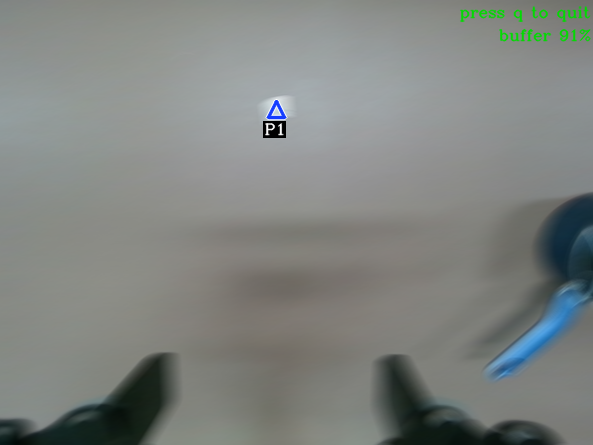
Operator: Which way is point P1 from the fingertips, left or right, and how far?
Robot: The sideways correction needed to align the end effector with point P1 is 25 mm left.
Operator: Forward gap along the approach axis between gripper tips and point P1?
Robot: Point P1 lies ahead of the gripper tips, along the gripper axis, by 395 mm.
